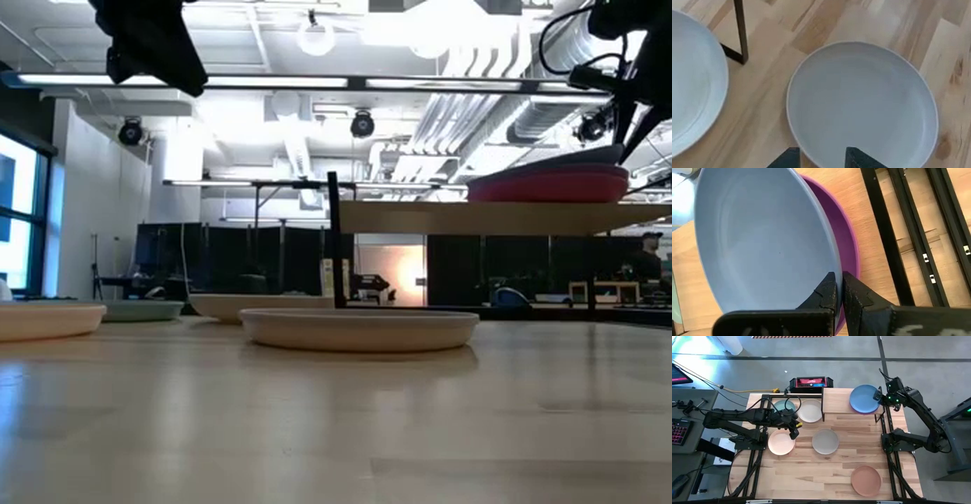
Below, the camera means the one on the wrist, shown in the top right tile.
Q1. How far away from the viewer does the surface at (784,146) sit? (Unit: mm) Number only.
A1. 332

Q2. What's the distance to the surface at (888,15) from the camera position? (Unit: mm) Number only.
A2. 458

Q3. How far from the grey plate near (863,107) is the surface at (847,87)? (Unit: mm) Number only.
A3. 34

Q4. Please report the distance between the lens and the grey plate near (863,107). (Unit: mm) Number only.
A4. 375

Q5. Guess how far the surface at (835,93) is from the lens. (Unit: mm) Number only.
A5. 377

